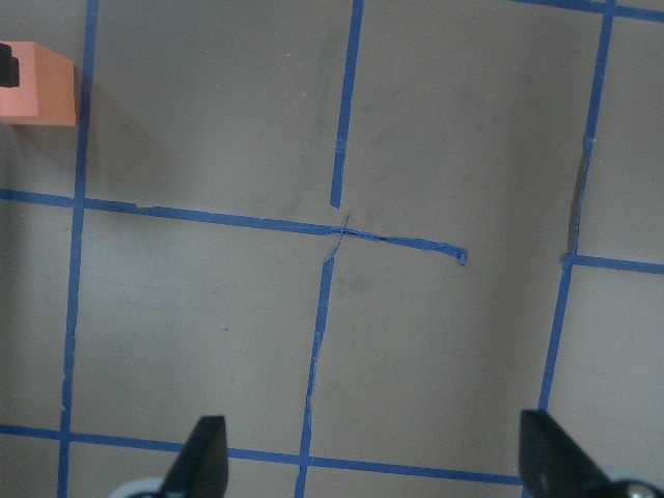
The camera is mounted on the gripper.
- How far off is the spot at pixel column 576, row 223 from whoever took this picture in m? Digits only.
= 0.477
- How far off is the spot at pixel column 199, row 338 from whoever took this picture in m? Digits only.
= 0.483
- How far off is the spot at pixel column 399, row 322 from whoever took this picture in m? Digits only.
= 0.486
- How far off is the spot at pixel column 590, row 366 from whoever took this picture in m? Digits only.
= 0.495
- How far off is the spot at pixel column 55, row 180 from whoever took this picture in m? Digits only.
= 0.460
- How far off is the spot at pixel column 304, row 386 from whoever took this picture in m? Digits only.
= 0.492
